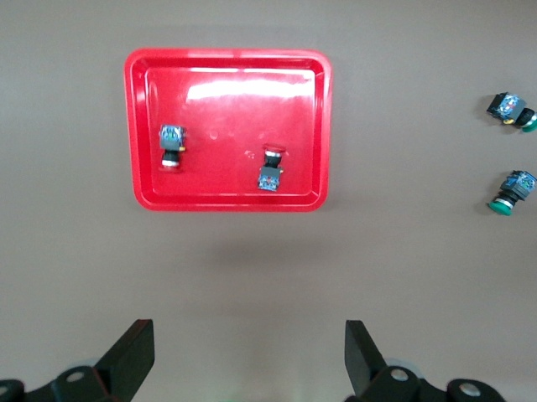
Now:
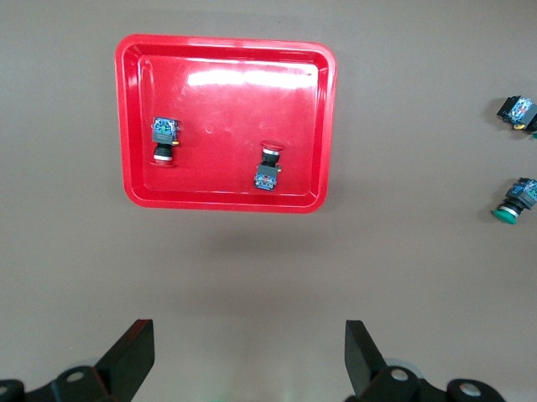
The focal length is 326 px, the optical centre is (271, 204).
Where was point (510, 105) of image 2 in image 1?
[498, 102]
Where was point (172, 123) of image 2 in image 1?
[178, 130]
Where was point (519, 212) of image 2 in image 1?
[514, 203]
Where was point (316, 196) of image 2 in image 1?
[318, 194]
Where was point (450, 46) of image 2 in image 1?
[438, 48]
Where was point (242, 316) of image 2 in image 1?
[250, 315]
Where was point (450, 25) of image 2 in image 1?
[437, 29]
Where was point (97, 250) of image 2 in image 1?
[109, 255]
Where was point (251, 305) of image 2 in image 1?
[258, 304]
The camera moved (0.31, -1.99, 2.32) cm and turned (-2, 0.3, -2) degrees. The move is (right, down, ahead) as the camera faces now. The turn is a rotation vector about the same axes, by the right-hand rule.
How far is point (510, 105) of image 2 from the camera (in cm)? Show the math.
In image 1: (498, 102)
Lens distortion: small
Without the rotation = (498, 102) rotated by (2, -0.3, 2) degrees = (502, 98)
Disparity in x = 502 - 510 = -8 px, too small to triangulate
Estimated depth: about 51.6 cm
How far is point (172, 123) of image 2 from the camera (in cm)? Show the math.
In image 1: (178, 130)
Lens distortion: small
Without the rotation = (178, 130) rotated by (2, -0.3, 2) degrees = (178, 115)
Disparity in y = 115 - 123 = -8 px, too small to triangulate
Estimated depth: about 50.4 cm
